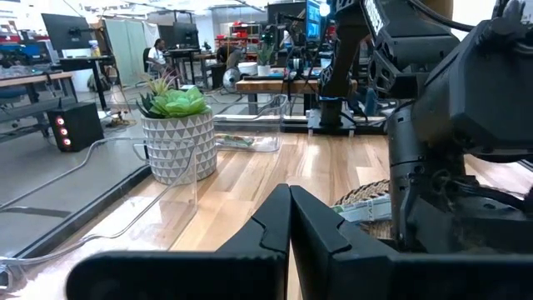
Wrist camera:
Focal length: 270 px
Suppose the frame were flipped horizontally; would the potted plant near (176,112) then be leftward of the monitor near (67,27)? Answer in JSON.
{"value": "yes"}

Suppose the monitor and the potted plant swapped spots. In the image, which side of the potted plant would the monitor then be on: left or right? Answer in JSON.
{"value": "right"}

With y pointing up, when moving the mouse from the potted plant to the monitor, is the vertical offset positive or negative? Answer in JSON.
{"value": "positive"}

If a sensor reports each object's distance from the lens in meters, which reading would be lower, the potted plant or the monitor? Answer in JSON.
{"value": "the potted plant"}

